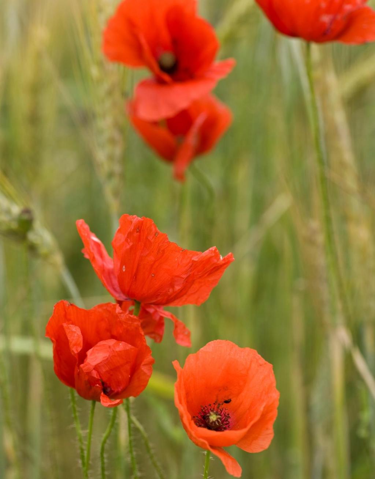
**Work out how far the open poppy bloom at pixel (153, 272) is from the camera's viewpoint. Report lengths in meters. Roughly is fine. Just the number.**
0.41

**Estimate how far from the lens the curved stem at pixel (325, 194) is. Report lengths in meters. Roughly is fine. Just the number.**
0.52

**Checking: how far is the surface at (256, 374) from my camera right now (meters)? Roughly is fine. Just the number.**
0.39

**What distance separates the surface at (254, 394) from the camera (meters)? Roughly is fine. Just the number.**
0.40

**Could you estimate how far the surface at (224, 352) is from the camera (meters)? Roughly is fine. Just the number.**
0.40

